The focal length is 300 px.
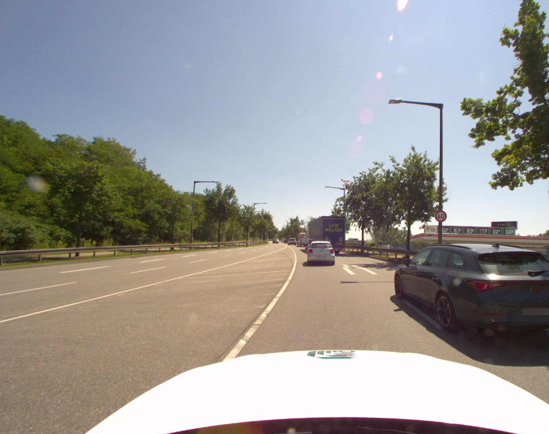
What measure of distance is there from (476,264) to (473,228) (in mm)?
38407

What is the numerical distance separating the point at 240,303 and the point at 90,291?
532cm

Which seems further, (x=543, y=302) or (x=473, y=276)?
(x=473, y=276)

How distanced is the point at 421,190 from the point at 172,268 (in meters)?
15.0

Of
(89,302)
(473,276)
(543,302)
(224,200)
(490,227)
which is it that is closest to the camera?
(543,302)

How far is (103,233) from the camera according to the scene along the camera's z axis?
3277 cm

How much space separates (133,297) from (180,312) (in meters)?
2.71

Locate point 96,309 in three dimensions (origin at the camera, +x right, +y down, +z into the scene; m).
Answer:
(-3.84, 2.05, 7.26)

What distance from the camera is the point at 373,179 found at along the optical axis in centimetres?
3002

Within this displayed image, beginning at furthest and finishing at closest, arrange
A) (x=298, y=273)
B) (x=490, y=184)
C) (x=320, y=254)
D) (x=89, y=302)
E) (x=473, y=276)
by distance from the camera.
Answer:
(x=320, y=254) → (x=298, y=273) → (x=490, y=184) → (x=89, y=302) → (x=473, y=276)

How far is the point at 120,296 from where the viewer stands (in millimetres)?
8812

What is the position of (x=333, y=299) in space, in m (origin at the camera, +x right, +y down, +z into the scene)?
(1.52, 2.06, 7.22)

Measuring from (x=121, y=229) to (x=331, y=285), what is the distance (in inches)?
1249

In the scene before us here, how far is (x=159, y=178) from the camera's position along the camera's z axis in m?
42.5

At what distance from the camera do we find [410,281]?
239 inches

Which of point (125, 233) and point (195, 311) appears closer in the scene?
point (195, 311)

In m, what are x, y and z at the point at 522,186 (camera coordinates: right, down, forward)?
(8.13, -1.02, 8.52)

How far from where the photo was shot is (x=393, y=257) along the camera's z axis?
23.0m

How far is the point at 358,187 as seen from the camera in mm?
31056

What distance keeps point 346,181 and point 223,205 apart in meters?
20.0

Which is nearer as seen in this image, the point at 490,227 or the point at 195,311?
the point at 195,311

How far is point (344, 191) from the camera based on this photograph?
39945 millimetres

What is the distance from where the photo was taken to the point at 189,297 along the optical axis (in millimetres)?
8406
